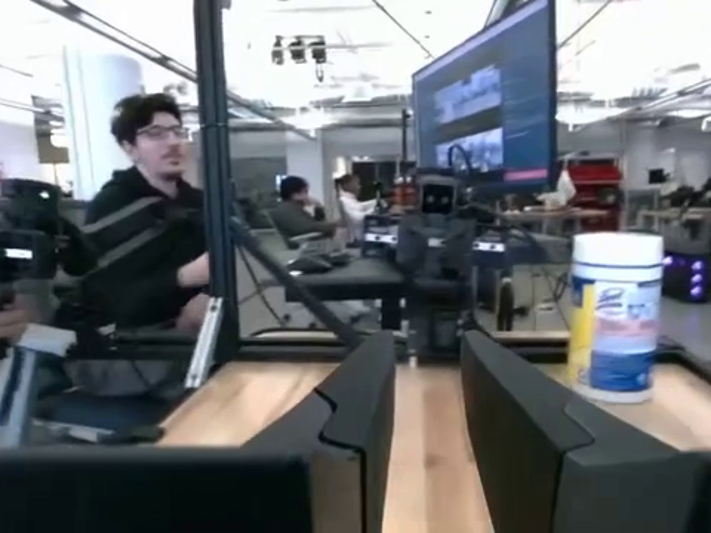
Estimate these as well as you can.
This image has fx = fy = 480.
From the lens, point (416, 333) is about 81 cm away.
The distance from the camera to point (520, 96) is 108 cm.
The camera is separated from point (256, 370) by 77 cm.
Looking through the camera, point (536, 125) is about 104 cm away.
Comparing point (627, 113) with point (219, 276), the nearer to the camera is point (219, 276).
